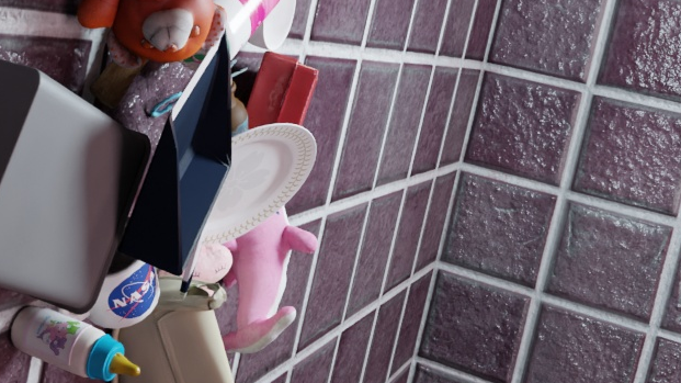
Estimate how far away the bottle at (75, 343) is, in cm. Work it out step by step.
Edge pixels: (12, 321), (140, 374)
Physical span: about 14.2 cm
Span in the image = sqrt((140 - 12)^2 + (374 - 321)^2) = 139 px
Focal length: about 1010 px
Depth = focal length * physical span / span in the image = 1010 * 14.2 / 139 = 103.2 cm
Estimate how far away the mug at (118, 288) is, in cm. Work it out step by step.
Edge pixels: (152, 265), (94, 325)
Physical span: about 9.2 cm
Span in the image = sqrt((152 - 94)^2 + (325 - 265)^2) = 83 px
Depth = focal length * physical span / span in the image = 1010 * 9.2 / 83 = 112.0 cm
